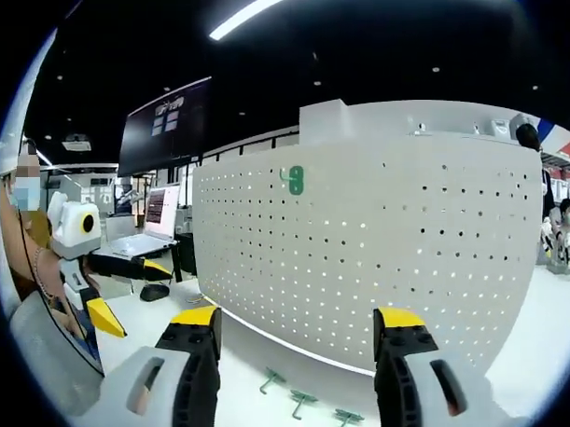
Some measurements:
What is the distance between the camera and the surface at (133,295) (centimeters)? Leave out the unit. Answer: 44.8
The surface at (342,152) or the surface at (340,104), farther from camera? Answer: surface at (340,104)
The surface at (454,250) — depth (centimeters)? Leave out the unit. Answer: 16.7
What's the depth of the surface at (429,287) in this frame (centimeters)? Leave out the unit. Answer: 18.6
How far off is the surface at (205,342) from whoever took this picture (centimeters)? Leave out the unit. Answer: 6.4
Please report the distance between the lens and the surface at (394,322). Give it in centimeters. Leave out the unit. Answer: 7.4
